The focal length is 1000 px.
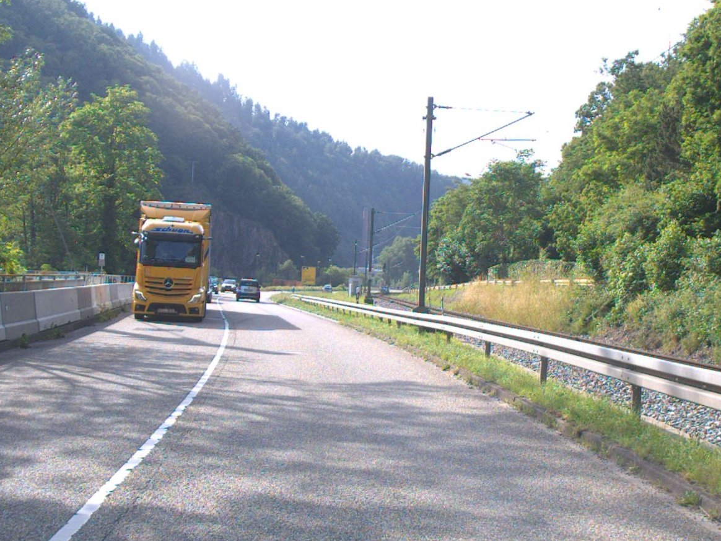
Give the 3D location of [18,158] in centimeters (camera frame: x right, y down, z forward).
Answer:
(-885, -276, 2603)

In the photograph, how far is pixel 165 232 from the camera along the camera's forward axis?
1396 inches

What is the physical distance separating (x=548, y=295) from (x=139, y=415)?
31440 millimetres

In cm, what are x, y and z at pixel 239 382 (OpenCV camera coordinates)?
(-185, 163, 1530)

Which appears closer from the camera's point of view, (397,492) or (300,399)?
(397,492)

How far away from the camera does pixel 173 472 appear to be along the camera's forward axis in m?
8.13

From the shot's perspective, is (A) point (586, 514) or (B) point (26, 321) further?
(B) point (26, 321)

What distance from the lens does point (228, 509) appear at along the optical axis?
268 inches

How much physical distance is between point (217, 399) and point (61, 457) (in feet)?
14.5

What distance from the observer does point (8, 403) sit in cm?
1221

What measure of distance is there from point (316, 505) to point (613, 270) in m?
28.8

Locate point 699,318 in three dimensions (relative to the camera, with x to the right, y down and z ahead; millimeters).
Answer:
(8726, 1186, 25634)

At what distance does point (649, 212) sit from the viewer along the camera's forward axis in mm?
41475

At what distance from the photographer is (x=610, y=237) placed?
38530 mm

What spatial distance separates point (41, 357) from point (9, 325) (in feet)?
7.08

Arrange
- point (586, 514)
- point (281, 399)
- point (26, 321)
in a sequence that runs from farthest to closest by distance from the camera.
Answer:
point (26, 321) → point (281, 399) → point (586, 514)

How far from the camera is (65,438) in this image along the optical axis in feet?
32.1

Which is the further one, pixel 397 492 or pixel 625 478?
pixel 625 478

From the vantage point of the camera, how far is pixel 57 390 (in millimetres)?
13708

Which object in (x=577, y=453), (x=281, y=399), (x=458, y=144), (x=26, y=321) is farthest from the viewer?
(x=458, y=144)

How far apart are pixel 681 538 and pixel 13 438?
649 centimetres

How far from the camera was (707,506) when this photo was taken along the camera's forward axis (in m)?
6.97

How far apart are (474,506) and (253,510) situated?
60.0 inches
